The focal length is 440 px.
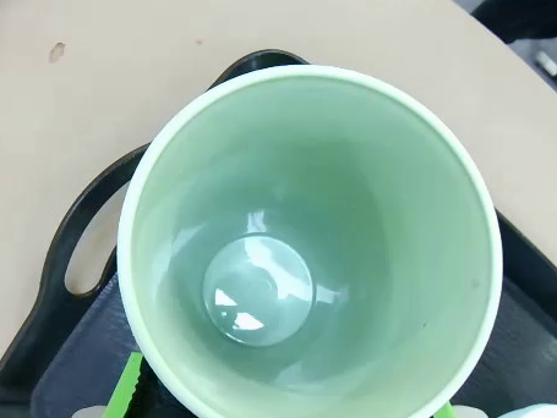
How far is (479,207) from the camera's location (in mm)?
101

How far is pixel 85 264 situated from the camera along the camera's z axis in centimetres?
23.9

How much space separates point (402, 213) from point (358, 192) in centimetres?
1.7

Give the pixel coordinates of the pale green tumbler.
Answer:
(305, 258)

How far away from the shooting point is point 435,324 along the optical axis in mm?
107

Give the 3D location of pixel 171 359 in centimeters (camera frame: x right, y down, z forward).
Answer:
(-2.1, 3.0, 8.3)

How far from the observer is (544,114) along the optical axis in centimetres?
31.6

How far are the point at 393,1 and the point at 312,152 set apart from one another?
0.25 metres

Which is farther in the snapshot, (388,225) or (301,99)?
(388,225)

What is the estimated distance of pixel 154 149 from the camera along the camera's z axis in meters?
0.09

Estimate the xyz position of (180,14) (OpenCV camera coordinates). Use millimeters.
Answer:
(-67, -137, 285)

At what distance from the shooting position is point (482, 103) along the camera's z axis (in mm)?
306

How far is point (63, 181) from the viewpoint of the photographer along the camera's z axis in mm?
248

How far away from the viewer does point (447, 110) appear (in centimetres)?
29.9

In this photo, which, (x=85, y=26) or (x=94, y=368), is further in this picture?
(x=85, y=26)

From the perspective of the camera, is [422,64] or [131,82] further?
[422,64]

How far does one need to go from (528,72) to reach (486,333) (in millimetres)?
320

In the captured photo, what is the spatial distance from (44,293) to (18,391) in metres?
0.06
